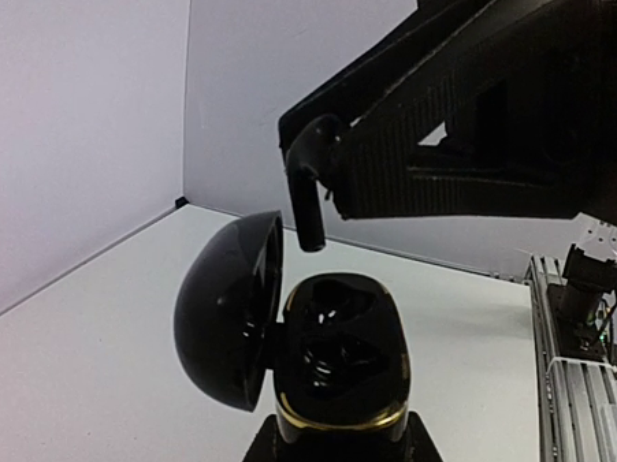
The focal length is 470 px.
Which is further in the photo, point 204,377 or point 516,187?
point 516,187

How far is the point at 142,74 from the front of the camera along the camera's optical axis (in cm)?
77.7

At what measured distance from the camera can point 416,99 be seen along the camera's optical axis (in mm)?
90

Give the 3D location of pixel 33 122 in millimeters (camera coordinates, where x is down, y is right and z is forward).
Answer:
(-147, -397, 576)

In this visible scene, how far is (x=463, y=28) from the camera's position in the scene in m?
0.096

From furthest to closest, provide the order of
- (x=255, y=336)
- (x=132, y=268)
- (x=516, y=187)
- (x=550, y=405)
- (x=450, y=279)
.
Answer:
(x=450, y=279) > (x=132, y=268) > (x=550, y=405) > (x=516, y=187) > (x=255, y=336)

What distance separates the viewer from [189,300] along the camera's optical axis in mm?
86

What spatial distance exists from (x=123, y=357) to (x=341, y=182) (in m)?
0.532

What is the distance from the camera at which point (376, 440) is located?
7.2 centimetres

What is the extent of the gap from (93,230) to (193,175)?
0.289 metres

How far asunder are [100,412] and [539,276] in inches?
28.88

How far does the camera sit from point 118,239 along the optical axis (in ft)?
2.714

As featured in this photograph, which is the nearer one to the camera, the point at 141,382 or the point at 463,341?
the point at 141,382

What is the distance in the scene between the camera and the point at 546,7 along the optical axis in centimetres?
8.8

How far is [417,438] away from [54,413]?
49.3 centimetres

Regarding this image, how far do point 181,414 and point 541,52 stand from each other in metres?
0.485

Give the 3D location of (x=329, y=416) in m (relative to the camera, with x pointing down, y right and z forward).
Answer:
(0.031, 0.003, 0.073)

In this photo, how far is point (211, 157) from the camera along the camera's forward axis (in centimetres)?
95.8

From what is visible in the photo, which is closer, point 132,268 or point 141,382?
point 141,382

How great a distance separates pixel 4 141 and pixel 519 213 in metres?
0.644

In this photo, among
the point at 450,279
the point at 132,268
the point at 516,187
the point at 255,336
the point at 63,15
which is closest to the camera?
the point at 255,336

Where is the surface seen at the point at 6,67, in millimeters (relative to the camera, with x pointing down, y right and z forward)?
(-205, -405, 500)

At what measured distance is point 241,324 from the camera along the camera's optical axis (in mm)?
83
